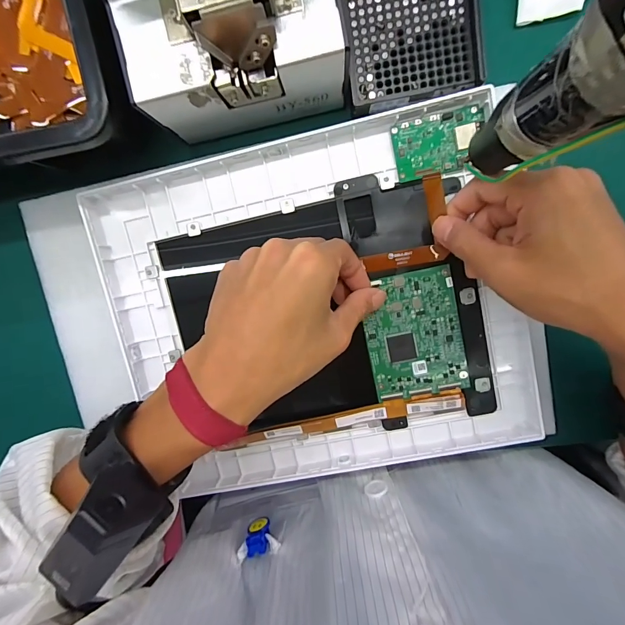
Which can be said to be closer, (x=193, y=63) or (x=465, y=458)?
(x=193, y=63)

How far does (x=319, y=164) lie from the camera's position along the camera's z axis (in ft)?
0.89

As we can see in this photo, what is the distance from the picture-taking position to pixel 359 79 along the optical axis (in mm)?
252

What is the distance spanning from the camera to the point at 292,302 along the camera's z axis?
0.20 m

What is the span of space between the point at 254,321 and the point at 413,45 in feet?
0.72

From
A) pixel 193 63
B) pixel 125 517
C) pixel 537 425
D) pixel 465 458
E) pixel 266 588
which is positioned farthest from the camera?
pixel 465 458

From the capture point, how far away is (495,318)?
271mm

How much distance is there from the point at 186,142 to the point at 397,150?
0.16 meters

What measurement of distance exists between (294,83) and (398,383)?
0.22 m

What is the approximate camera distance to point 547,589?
21.5cm

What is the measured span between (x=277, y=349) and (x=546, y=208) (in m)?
0.16

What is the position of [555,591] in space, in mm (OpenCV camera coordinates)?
(144, 165, 213)

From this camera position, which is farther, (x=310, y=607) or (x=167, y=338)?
(x=167, y=338)

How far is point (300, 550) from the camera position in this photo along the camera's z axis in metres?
0.25

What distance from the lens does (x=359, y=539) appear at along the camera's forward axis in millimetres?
239

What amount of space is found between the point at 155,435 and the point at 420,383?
0.609 ft

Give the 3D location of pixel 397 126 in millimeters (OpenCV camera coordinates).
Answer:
(60, -131, 254)

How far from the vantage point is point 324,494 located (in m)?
0.29

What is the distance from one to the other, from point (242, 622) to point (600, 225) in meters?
0.31

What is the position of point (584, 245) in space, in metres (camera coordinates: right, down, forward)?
(0.137, -0.033, 0.180)

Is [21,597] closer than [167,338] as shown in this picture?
Yes

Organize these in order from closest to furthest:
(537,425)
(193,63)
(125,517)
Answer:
(125,517), (193,63), (537,425)

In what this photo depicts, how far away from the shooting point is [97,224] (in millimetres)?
285
